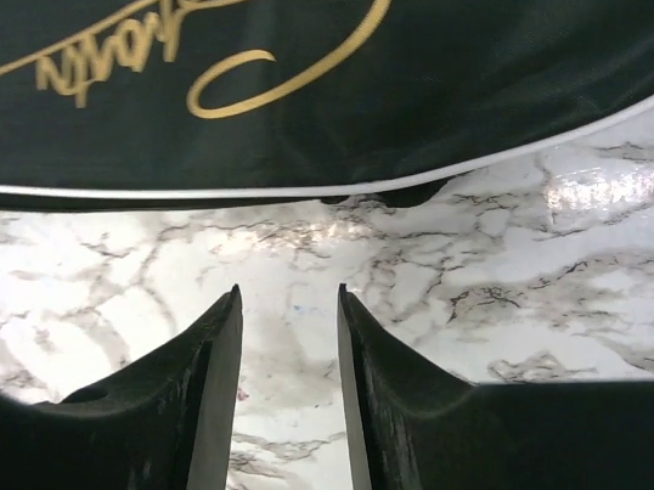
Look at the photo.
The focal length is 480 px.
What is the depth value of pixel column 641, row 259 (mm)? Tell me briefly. Roughly 158 millimetres from the viewpoint.
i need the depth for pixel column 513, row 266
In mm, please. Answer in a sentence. I'd estimate 172 millimetres.
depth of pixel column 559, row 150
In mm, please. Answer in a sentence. It's about 153 millimetres away.
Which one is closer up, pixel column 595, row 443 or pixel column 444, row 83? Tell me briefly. pixel column 595, row 443
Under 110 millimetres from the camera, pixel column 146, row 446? yes
